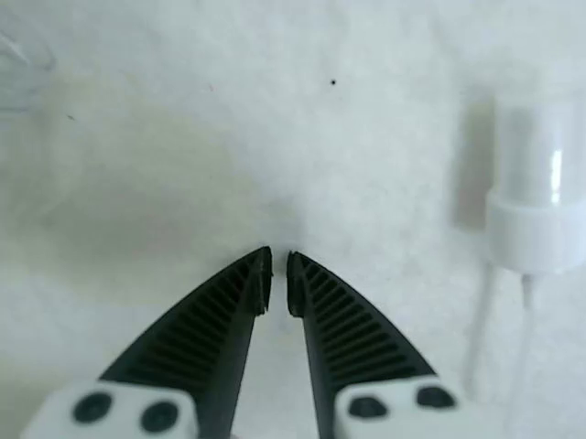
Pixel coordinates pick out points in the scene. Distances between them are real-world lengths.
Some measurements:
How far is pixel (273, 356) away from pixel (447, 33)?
Approximately 13.3 cm
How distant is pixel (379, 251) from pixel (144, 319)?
Approximately 9.5 cm
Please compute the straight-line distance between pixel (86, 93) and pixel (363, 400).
Approximately 11.9 cm
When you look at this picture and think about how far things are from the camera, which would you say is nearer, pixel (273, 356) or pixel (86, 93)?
Pixel (86, 93)
